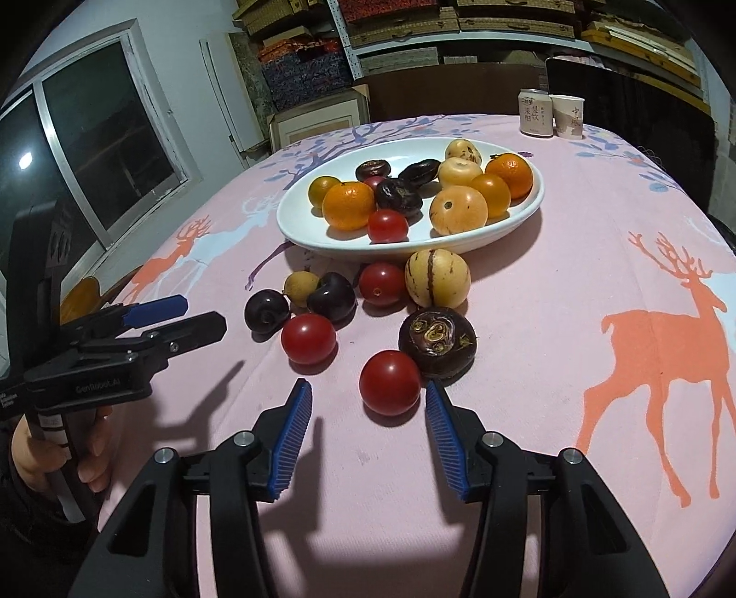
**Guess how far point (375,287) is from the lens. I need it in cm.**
~17.0 cm

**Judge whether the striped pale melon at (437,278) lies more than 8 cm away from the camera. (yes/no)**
yes

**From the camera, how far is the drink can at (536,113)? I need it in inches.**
~13.3 in

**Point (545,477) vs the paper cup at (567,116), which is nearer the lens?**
point (545,477)

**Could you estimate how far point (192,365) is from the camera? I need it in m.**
~0.193 m

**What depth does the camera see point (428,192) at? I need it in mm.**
~262 mm

